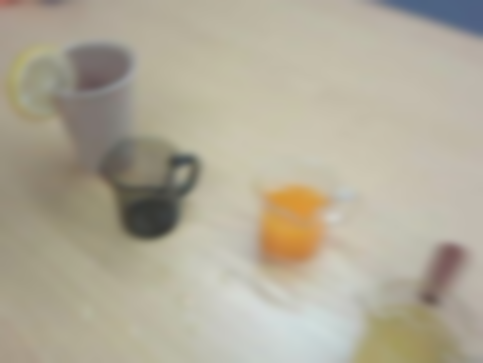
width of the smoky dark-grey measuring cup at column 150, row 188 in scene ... 0.066 meters
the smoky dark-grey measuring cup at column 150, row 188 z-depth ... 0.369 meters
